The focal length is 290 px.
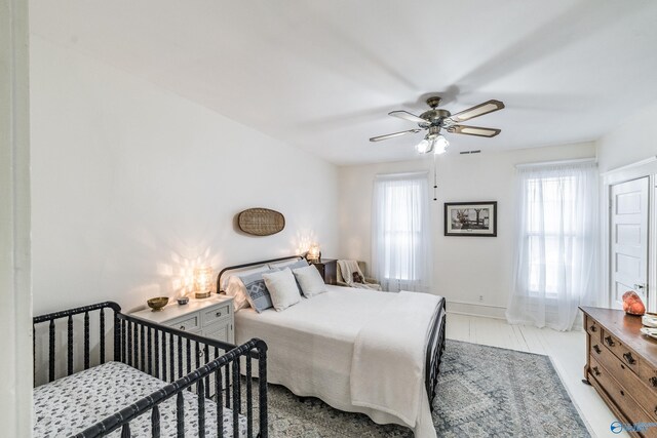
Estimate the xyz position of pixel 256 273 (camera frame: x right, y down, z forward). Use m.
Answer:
(-0.80, 0.60, 3.22)

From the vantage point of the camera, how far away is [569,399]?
2561 mm

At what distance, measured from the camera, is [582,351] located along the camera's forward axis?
3465mm

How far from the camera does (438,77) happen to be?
228 centimetres

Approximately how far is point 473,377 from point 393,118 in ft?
9.03

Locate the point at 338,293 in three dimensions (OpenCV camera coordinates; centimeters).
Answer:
(12, 94, 366)

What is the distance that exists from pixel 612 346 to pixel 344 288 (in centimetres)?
262

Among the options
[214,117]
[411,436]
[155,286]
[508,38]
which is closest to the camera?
[508,38]

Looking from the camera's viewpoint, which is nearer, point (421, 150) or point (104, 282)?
point (104, 282)

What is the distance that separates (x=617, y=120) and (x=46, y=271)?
5392 mm

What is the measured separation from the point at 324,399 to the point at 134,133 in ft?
8.77

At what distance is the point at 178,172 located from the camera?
2.73 metres

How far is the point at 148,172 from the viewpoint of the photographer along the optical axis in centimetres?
248

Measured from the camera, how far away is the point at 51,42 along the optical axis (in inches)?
75.6

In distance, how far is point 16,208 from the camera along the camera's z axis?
0.44 meters

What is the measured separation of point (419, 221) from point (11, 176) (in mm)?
5024

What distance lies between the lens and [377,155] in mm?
4828

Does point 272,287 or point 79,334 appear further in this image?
point 272,287

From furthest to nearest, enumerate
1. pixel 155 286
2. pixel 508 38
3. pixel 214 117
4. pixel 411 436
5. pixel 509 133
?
1. pixel 509 133
2. pixel 214 117
3. pixel 155 286
4. pixel 411 436
5. pixel 508 38

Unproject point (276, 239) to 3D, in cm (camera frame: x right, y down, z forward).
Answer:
(-71, 28, 403)

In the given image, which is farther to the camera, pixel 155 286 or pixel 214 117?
pixel 214 117

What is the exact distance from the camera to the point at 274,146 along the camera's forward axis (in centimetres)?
399

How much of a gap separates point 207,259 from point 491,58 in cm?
299
